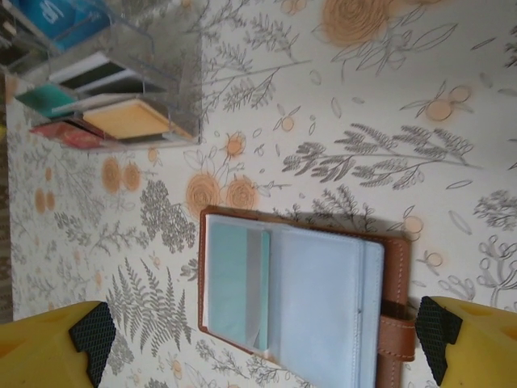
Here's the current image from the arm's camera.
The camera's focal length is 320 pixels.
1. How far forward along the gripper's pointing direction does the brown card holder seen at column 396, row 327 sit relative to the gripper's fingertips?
48 millimetres
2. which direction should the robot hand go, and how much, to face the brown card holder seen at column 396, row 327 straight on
69 millimetres to the right, 60 millimetres down
